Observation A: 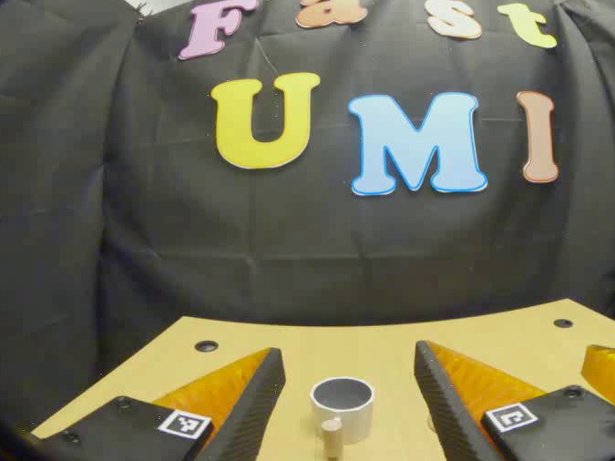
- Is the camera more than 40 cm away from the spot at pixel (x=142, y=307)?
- yep
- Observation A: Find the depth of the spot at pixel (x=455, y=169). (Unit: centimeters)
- 62.5 cm
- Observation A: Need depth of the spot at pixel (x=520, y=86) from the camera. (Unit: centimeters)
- 55.4 cm
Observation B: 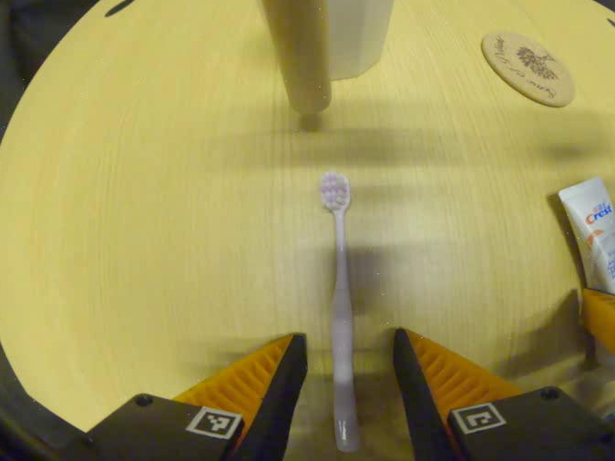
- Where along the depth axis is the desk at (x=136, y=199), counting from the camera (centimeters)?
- 16.5 cm
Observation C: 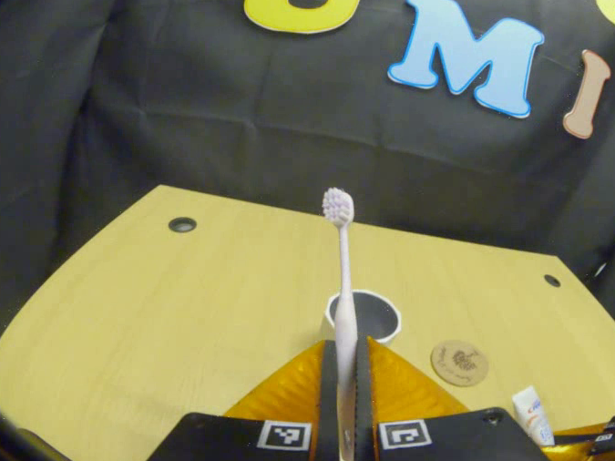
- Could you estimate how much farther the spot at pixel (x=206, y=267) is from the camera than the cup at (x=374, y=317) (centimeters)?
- 16.8 cm
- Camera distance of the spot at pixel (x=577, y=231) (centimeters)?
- 56.1 cm
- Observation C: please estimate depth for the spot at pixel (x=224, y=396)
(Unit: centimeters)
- 25.2 cm
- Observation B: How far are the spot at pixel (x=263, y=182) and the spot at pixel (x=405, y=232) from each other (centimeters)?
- 8.2 cm
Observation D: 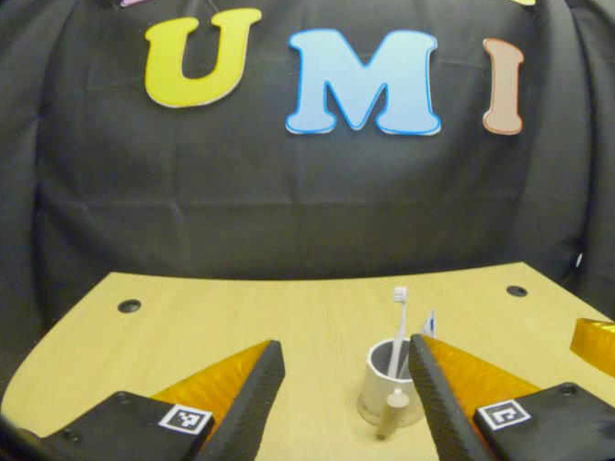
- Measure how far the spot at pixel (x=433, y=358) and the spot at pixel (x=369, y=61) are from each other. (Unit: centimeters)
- 65.1 cm
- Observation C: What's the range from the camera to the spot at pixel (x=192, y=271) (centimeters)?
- 43.3 cm
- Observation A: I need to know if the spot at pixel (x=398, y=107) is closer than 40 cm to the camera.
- nope
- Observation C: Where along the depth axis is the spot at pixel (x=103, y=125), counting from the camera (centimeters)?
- 69.0 cm
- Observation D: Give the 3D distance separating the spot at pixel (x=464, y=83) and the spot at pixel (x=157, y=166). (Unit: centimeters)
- 77.5 cm
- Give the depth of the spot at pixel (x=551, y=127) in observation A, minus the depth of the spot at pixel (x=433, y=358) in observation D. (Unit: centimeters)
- 41.6 cm
